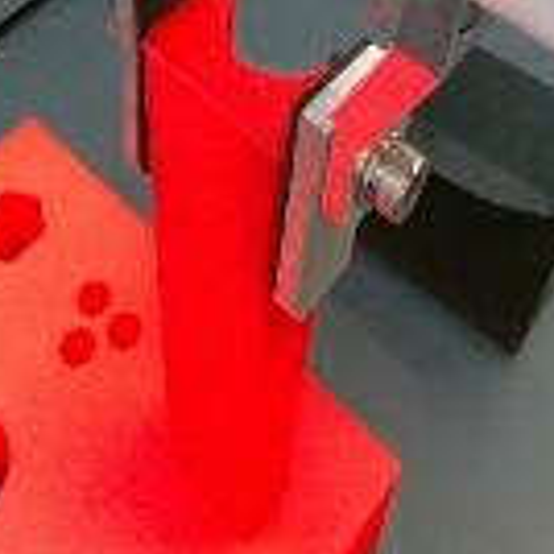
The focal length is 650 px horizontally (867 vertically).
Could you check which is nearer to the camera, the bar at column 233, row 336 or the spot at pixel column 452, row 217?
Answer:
the bar at column 233, row 336
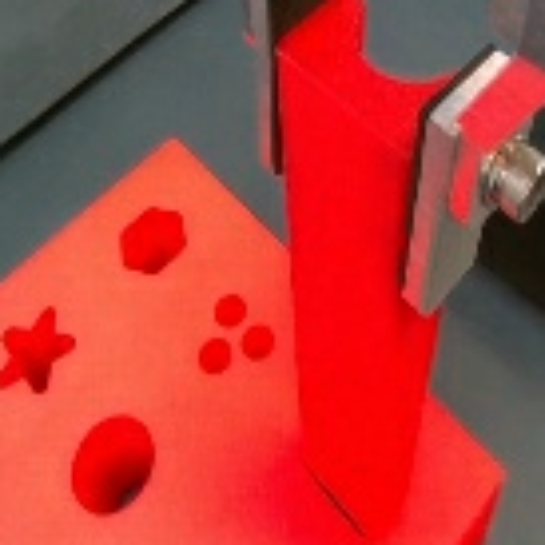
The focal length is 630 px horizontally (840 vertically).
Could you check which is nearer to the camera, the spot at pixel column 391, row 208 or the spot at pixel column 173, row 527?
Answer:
the spot at pixel column 391, row 208
